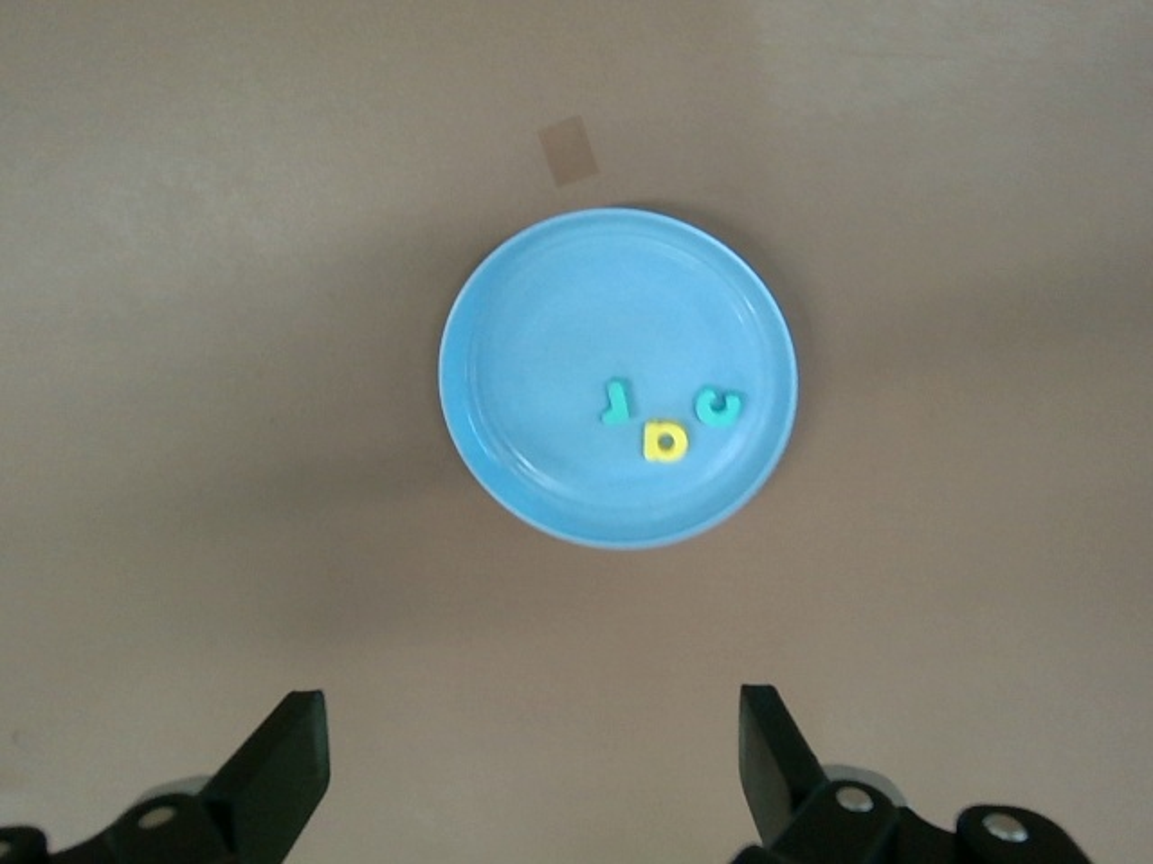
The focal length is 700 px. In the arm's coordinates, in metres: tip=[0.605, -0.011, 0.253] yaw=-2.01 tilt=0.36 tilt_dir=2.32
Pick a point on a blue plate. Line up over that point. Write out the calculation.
Blue plate: at (618, 360)
Where the gripper would land: (625, 362)
Error right in the picture ≈ -0.004 m
Error up in the picture ≈ 0.001 m
Picture right, in the arm's axes = (cos(yaw), sin(yaw)) = (cos(-2.01), sin(-2.01)) = (-0.425, -0.905)
Picture up, in the arm's axes = (-sin(yaw), cos(yaw)) = (0.905, -0.425)
Move = error right × picture right + error up × picture up = -0.004 × (-0.425, -0.905) + 0.001 × (0.905, -0.425) = (0.003, 0.003) m
New position = tip + move = (0.605, -0.011) + (0.003, 0.003) = (0.608, -0.008) m
Distance to move = √(0.003² + 0.003²) = 0.004 m
Lined up to begin with (within 0.02 m)? 0.004 < 0.02, so yes
